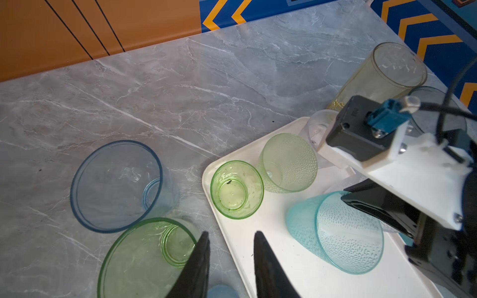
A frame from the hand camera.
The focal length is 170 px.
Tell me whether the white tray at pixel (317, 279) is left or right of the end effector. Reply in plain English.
Right, no doubt.
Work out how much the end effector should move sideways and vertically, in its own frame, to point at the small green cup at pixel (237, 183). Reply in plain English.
You'd move 1.2 centimeters to the right and 10.5 centimeters down.
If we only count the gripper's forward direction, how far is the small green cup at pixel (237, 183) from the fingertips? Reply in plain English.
Something like 18.0 centimeters.
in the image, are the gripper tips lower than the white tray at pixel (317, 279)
No.
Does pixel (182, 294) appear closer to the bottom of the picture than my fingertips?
Yes.
